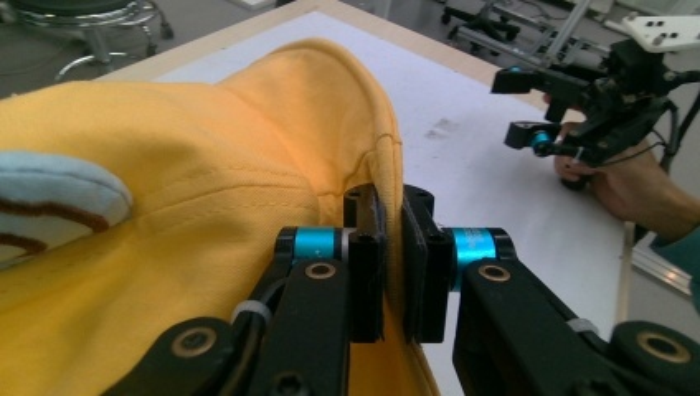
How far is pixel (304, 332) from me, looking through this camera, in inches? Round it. about 2 in
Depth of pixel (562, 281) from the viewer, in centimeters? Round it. about 30 cm
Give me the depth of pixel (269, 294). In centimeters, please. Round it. about 7 cm
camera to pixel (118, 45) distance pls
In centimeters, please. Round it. about 143 cm
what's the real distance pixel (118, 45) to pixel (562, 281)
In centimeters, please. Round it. about 173 cm
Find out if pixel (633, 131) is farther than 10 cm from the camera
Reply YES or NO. YES
